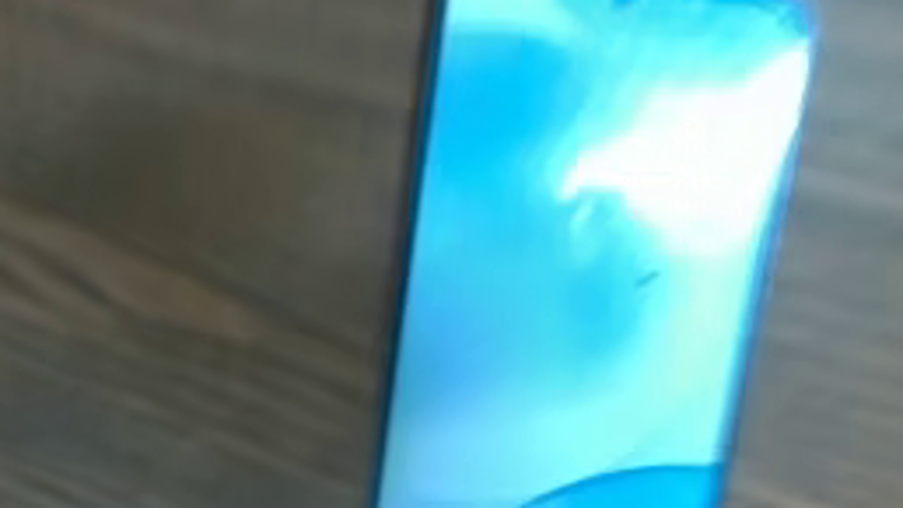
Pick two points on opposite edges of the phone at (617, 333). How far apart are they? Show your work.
Actual span: about 7.4 cm
Edge pixels: (400, 302), (746, 352)
Span in pixels = sqrt((746 - 400)^2 + (352 - 302)^2) = 350 px
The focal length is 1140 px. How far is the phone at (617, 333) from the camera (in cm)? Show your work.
Distance from the camera = focal length * actual span / span in pixels = 1140 * 7.4 / 350 = 24.1 cm
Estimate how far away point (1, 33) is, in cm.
23.1
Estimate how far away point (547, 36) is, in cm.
22.9
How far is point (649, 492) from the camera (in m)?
0.248
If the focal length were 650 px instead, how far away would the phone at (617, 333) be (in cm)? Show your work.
Distance from the camera = focal length * actual span / span in pixels = 650 * 7.4 / 350 = 13.7 cm
